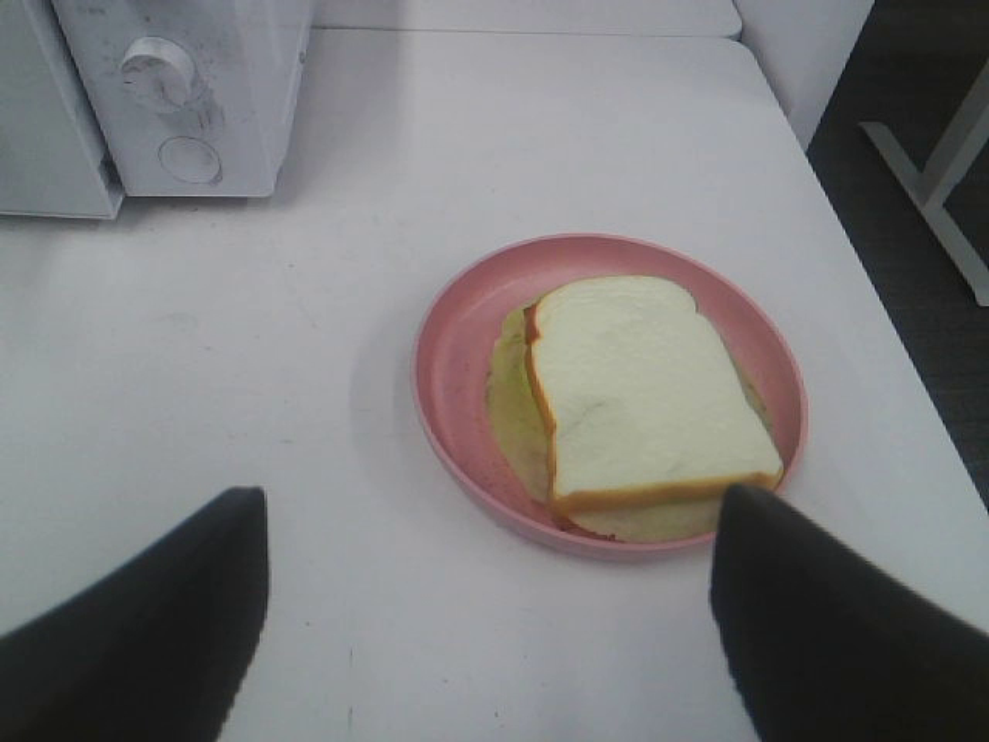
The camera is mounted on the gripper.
how far left right up down to get on the round button located at (187, 158)
18.2 cm to the left, then 0.6 cm up
Tell me whether the microwave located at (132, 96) is above or below the gripper axis in the wrist view, and how far.
4.4 cm up
whats the distance to the pink plate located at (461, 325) from the gripper fingers
33.4 cm
